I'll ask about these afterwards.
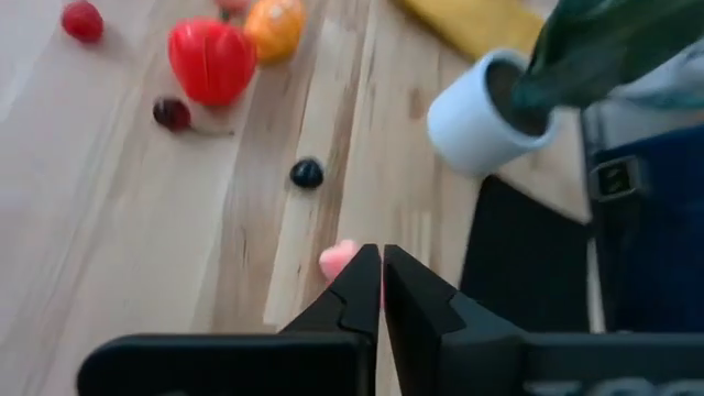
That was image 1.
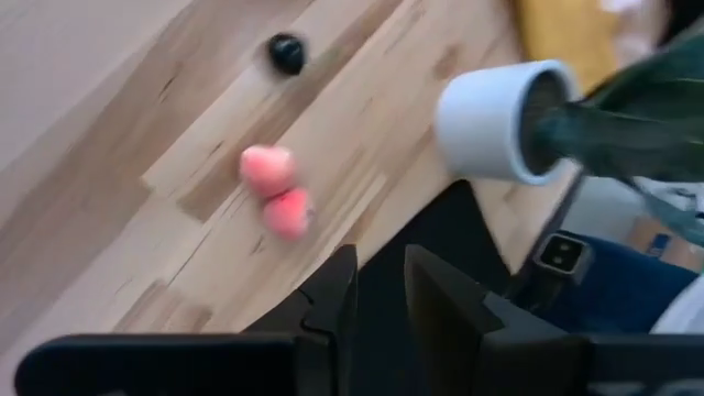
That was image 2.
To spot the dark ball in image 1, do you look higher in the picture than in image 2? no
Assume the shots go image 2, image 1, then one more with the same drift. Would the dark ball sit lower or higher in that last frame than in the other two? lower
